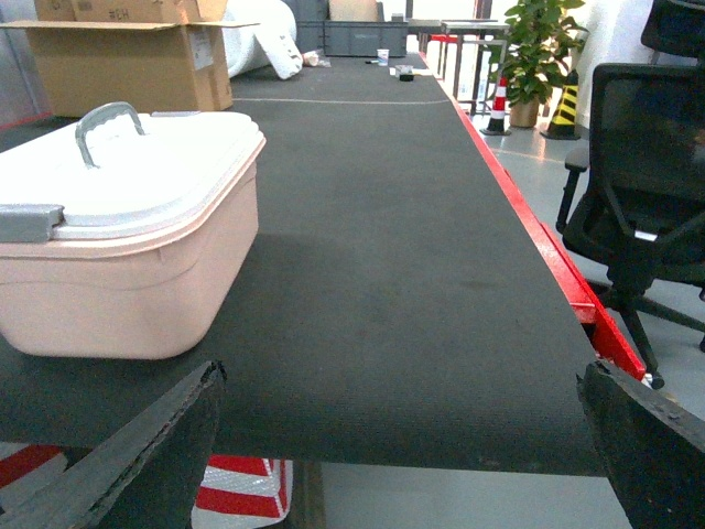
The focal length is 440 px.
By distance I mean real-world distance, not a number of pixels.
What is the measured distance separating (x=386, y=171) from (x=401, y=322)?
508 mm

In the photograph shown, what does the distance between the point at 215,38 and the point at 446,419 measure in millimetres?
1369

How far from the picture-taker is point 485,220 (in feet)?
2.321

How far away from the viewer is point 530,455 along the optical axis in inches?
15.05

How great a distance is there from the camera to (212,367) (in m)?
0.100

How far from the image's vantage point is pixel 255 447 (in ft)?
1.293

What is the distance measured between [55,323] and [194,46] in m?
1.089

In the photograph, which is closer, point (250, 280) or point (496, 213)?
point (250, 280)

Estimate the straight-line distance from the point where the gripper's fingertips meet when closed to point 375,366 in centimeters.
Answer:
32.9

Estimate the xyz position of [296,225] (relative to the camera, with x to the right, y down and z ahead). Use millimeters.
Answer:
(-94, -77, 689)

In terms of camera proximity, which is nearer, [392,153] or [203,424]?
[203,424]

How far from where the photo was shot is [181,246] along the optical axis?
0.358 m

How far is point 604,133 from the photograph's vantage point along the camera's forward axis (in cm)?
128.8

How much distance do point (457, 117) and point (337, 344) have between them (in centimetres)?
110.6

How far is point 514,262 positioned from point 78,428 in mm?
522

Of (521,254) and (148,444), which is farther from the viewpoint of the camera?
(521,254)

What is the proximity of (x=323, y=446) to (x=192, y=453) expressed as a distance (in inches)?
12.87

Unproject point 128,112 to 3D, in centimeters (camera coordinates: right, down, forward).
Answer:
(-25.3, -17.9, 48.7)

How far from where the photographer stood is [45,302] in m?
0.366

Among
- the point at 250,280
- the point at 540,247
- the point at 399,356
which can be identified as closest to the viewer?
the point at 399,356

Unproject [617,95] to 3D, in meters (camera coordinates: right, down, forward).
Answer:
(0.723, -0.499, 1.214)

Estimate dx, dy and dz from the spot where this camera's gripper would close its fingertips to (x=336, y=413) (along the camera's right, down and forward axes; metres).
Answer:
(-0.027, 0.101, 0.291)

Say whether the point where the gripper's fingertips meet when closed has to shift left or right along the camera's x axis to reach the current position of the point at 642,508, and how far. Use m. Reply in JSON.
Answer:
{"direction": "right", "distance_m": 0.045}

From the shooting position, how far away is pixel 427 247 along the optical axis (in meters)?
0.627

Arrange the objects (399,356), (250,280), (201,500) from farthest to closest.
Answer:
(201,500) > (250,280) > (399,356)

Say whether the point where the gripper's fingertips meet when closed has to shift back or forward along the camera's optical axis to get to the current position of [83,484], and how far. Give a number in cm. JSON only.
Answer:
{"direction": "back", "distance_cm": 3.7}

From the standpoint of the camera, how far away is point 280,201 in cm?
77.6
